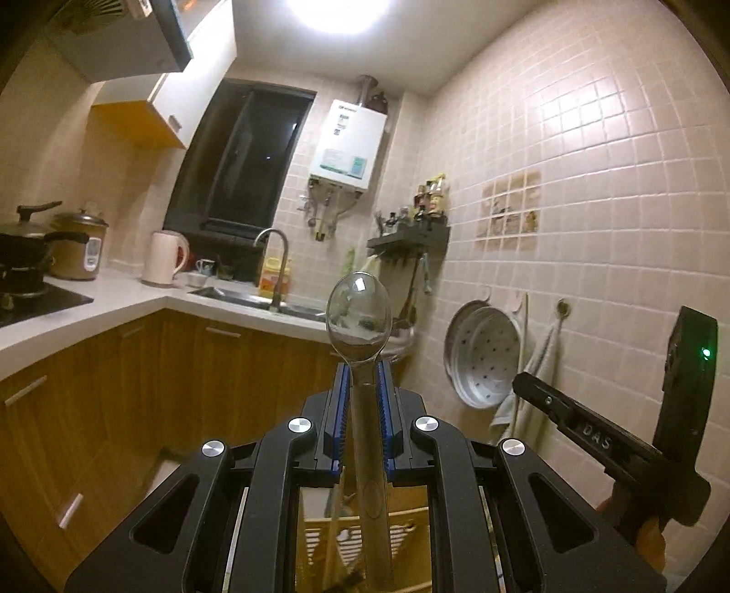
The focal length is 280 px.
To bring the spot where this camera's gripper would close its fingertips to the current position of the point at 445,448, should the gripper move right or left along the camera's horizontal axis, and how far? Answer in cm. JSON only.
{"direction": "right", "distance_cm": 2.3}

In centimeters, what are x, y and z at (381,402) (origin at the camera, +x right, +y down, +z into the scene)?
(0.6, 3.6, 9.7)

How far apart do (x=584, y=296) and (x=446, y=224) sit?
2.313ft

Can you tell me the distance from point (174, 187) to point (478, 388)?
6.361ft

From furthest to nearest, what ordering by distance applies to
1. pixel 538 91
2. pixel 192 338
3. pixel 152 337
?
pixel 192 338, pixel 152 337, pixel 538 91

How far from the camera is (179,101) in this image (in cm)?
79.3

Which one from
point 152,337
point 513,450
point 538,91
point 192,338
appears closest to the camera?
point 513,450

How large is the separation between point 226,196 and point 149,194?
1.653 feet

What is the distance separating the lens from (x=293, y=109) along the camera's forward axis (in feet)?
4.893

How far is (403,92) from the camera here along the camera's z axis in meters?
1.526

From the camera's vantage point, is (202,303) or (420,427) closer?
(420,427)

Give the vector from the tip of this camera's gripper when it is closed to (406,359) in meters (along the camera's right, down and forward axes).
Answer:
(0.181, 0.215, 1.078)

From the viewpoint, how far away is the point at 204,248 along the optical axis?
1.488m

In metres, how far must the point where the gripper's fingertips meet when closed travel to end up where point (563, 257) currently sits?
0.636

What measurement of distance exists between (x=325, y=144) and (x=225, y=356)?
1243 mm

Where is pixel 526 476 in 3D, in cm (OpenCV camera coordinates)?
(4.2, 4.6, 5.4)

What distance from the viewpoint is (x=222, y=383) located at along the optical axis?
3.302 feet

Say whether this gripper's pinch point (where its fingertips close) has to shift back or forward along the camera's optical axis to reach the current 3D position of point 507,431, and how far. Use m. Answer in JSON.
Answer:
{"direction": "forward", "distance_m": 0.361}

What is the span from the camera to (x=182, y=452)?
98.6cm

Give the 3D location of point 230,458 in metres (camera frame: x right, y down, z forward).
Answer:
(-0.038, 0.044, 0.064)

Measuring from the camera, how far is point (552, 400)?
5.83 inches

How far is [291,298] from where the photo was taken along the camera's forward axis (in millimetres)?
1594

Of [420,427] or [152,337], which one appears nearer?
[420,427]

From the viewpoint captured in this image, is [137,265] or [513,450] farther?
[137,265]

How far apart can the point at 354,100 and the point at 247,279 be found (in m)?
1.380

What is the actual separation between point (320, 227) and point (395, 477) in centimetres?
162.9

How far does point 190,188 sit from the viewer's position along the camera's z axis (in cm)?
141.6
